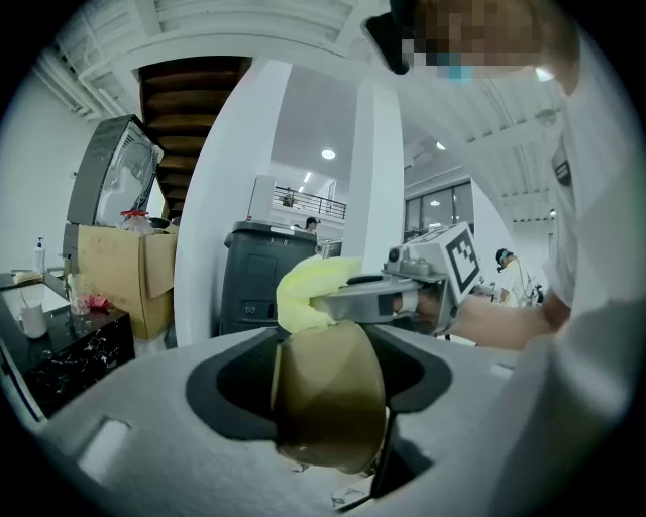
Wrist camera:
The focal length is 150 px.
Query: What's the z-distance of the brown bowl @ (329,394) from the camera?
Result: 3.0 inches
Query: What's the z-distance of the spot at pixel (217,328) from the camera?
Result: 40.5 inches
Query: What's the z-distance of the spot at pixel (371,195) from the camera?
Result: 25.3 inches
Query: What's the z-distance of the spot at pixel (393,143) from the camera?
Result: 27.2 inches
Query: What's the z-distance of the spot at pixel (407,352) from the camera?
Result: 2.6 inches
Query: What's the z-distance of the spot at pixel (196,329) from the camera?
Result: 25.9 inches
